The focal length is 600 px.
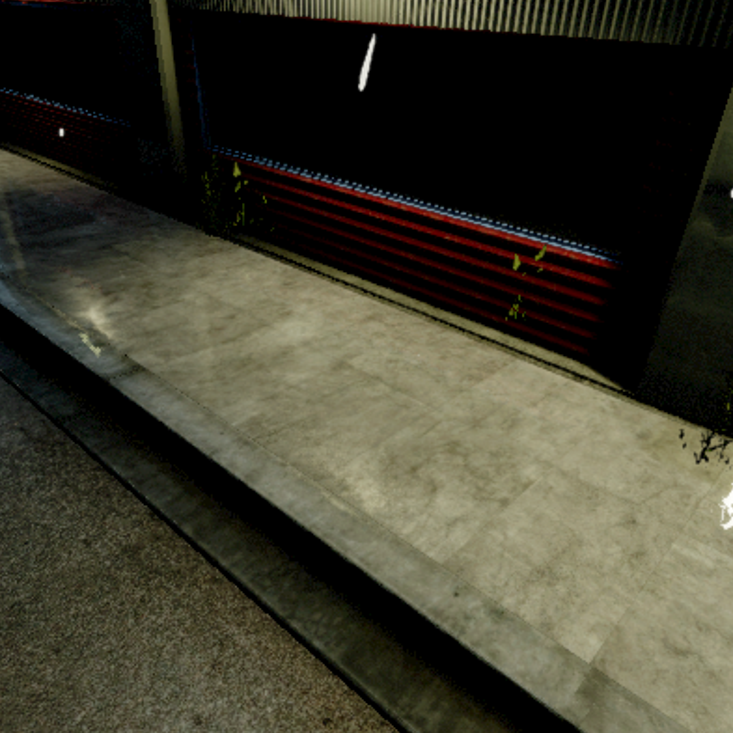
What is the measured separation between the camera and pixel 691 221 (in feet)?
14.6

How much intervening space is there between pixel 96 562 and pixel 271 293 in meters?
3.63

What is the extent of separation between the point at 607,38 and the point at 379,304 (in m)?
3.02

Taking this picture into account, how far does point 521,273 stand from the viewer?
5796 millimetres

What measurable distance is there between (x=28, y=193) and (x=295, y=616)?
29.4 ft

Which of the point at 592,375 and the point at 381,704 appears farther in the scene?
the point at 592,375

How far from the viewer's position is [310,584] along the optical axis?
330 cm

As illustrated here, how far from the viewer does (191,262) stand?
7.28m

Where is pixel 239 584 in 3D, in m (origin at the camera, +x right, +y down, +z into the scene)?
(-0.71, 1.25, 3.32)

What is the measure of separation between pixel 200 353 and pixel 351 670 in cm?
322

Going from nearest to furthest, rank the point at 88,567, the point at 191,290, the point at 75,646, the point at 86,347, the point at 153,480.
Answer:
the point at 75,646 < the point at 88,567 < the point at 153,480 < the point at 86,347 < the point at 191,290

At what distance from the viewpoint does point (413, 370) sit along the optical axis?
5160 millimetres

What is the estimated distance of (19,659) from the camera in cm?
293

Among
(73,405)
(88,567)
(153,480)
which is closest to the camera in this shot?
(88,567)

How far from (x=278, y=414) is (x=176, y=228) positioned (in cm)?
488

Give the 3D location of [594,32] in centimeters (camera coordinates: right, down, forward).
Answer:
(175, -252, 473)

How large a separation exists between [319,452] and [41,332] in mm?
3023

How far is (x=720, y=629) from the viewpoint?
9.39 feet

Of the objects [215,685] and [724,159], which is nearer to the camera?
[215,685]

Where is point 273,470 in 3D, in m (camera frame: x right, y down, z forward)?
(-0.60, 0.69, 3.85)

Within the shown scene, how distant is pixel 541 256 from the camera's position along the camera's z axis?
5.52m

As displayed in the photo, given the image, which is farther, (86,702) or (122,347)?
(122,347)

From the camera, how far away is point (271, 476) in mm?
3798
